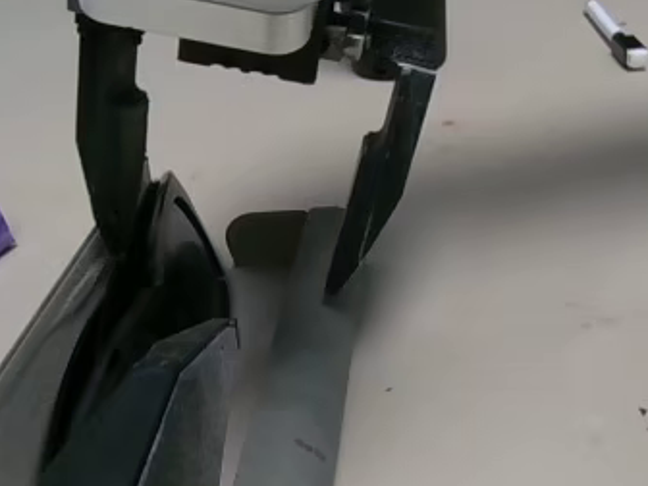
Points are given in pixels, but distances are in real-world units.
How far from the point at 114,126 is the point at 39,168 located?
0.793 ft

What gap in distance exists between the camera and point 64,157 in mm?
428

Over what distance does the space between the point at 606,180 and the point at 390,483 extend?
182 millimetres

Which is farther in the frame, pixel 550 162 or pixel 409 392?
pixel 550 162

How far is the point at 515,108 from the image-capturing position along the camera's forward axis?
39.5 cm

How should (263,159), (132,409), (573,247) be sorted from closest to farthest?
(132,409) → (573,247) → (263,159)

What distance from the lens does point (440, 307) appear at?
0.271 metres

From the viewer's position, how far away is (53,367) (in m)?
0.212

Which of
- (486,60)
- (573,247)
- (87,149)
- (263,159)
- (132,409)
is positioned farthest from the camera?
(486,60)

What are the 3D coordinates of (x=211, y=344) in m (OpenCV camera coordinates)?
(-0.016, 0.014, 0.109)

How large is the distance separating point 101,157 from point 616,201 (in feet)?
0.681

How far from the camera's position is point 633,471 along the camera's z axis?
199mm

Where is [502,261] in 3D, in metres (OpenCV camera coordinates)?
(0.069, 0.007, 0.287)

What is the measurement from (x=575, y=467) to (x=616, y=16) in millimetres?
375

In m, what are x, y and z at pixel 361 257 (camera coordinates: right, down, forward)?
(0.012, 0.004, 0.236)

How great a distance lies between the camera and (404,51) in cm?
20.4

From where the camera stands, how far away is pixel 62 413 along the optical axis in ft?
0.694

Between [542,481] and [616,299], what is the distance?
0.277ft

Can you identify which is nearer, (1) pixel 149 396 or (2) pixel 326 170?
(1) pixel 149 396

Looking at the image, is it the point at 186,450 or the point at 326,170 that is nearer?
the point at 186,450

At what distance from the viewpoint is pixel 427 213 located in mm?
325

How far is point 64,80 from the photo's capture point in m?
0.537

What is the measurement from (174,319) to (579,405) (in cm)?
13.3
